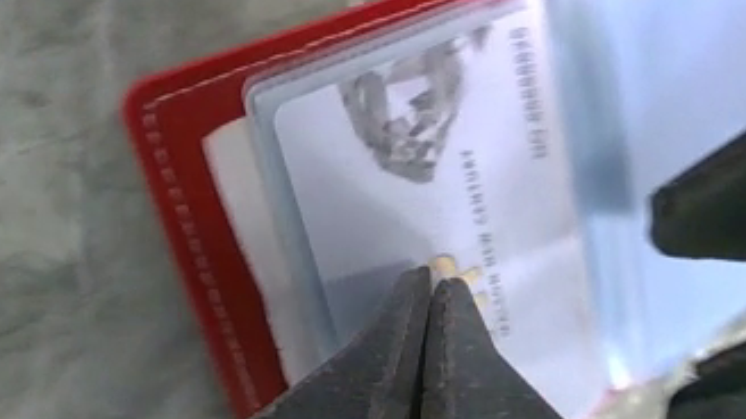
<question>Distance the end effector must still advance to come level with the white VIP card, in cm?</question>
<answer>1.9</answer>
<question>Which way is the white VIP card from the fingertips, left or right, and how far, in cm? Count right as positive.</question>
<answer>-0.3</answer>
